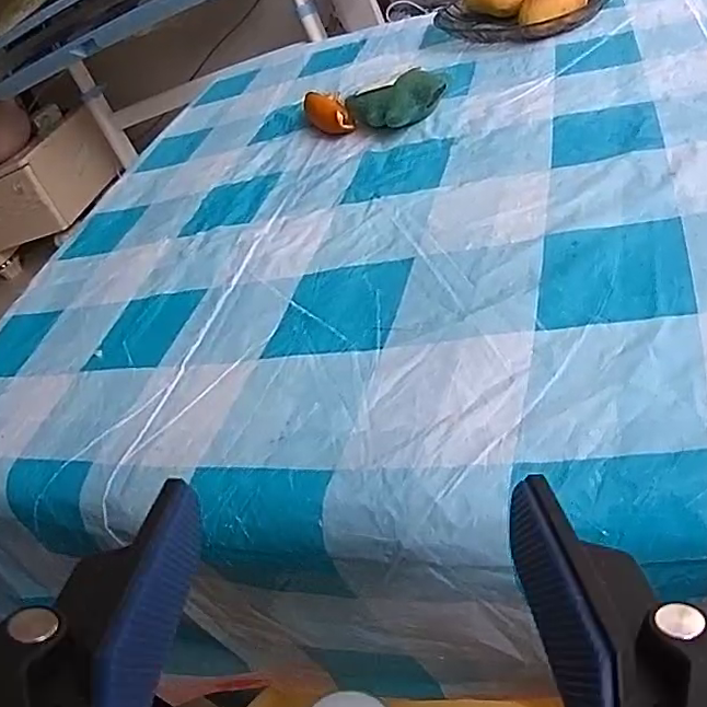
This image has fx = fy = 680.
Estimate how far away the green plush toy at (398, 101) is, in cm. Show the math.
True size ≈ 5.7 cm
Opposite edges: (359, 121), (446, 79)
Size in the image = √((446 - 359)² + (121 - 79)²) = 97 px
Distance from the camera = focal length · true size / size in the image = 680 · 5.7 / 97 = 40.0 cm
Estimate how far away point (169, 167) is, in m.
0.495
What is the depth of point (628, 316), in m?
0.205
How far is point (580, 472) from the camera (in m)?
0.168
